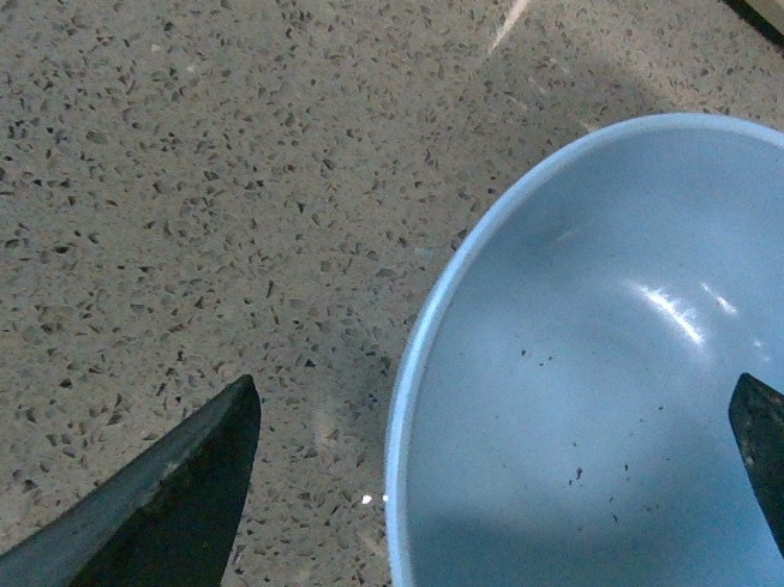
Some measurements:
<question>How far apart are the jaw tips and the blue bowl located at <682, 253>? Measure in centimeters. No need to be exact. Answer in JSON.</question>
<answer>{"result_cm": 8}</answer>
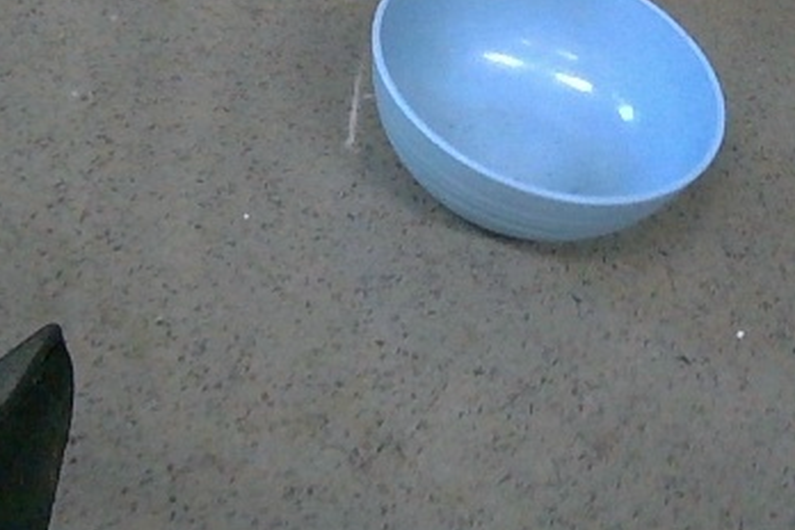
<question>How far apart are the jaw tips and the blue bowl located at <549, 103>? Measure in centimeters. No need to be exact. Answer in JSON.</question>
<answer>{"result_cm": 30}</answer>
